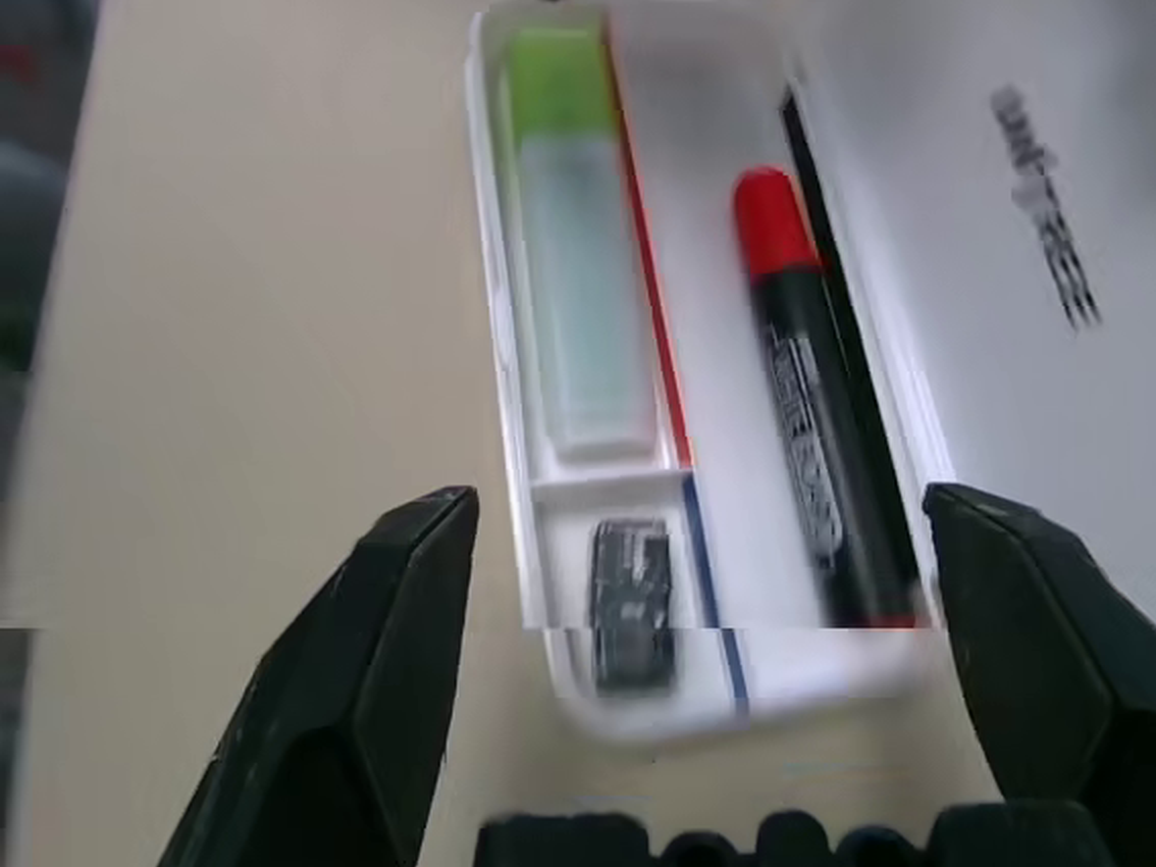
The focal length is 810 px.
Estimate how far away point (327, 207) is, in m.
0.198
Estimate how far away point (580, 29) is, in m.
0.216
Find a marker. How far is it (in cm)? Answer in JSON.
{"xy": [863, 590], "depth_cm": 17.1}
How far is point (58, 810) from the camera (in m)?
0.147
